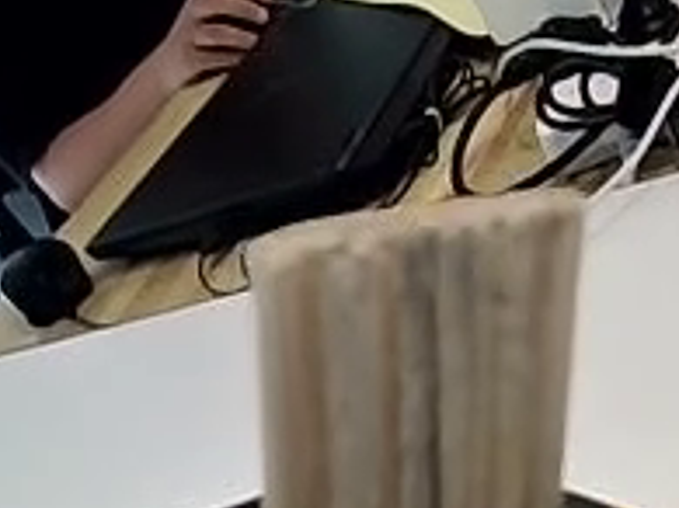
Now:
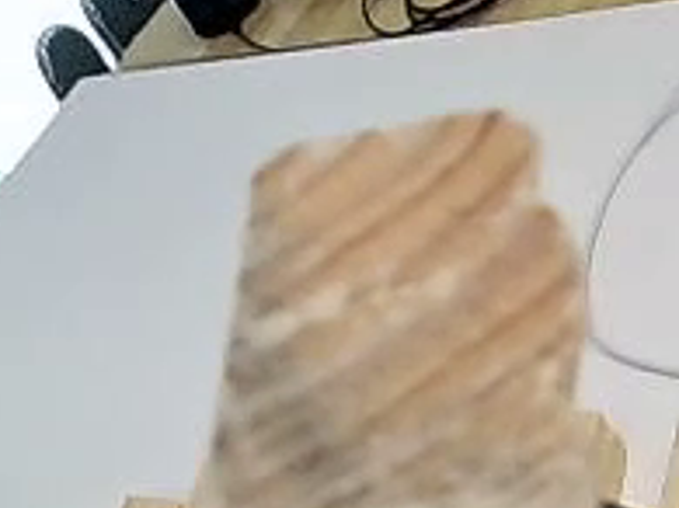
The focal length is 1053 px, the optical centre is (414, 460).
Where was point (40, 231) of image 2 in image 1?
out of view
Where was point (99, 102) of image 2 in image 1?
out of view
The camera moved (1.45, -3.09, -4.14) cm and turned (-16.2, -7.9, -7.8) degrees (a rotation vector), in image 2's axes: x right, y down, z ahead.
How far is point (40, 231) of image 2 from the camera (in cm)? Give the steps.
Match in image 1: out of view, so can't triangulate
Estimated depth: about 71.2 cm
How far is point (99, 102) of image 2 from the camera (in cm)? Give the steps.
Match in image 1: out of view, so can't triangulate
Estimated depth: about 78.6 cm
